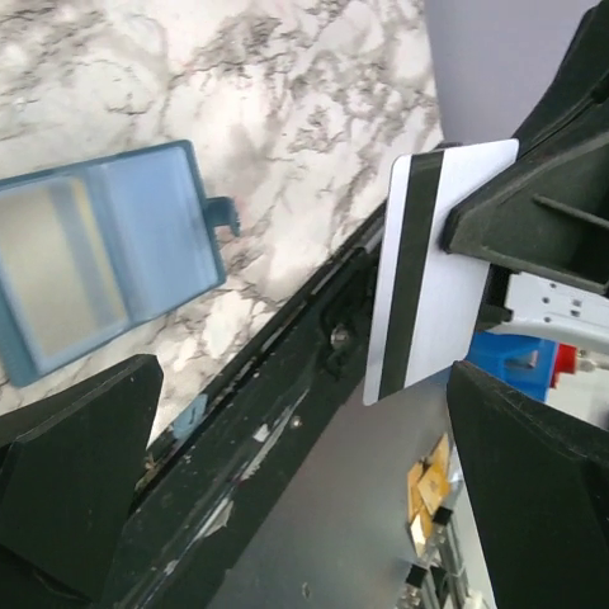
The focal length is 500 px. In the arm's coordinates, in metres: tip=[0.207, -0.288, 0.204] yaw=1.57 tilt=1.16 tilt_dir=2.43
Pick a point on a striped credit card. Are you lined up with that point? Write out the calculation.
Striped credit card: pixel (430, 291)
Where the gripper would land if lowered straight down: (9, 327)
Error right in the image: about 0.037 m
Error up in the image: about 0.023 m
Image right, in the arm's axes = (cos(yaw), sin(yaw)) = (cos(1.57), sin(1.57)) = (0.001, 1.000)
Image up, in the arm's axes = (-sin(yaw), cos(yaw)) = (-1.000, 0.001)
Move = error right * image right + error up * image up = 0.037 * (0.001, 1.000) + 0.023 * (-1.000, 0.001) = (-0.023, 0.037) m
Goal = tip + move = (0.207, -0.288) + (-0.023, 0.037) = (0.184, -0.251) m
Length of the move = sqrt((-0.023)^2 + 0.037^2) = 0.044 m
Lined up (within 0.02 m)? 0.044 >= 0.02, so no
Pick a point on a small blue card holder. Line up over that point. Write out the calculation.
Small blue card holder: pixel (71, 254)
Where the gripper would land if lowered straight down: (9, 327)
Error right in the image: about 0.033 m
Error up in the image: about 0.036 m
Image right, in the arm's axes = (cos(yaw), sin(yaw)) = (cos(1.57), sin(1.57)) = (0.001, 1.000)
Image up, in the arm's axes = (-sin(yaw), cos(yaw)) = (-1.000, 0.001)
Move = error right * image right + error up * image up = 0.033 * (0.001, 1.000) + 0.036 * (-1.000, 0.001) = (-0.036, 0.033) m
Goal = tip + move = (0.207, -0.288) + (-0.036, 0.033) = (0.171, -0.255) m
Length of the move = sqrt((-0.036)^2 + 0.033^2) = 0.049 m
Lined up before moving (within 0.02 m)? 0.049 >= 0.02, so no
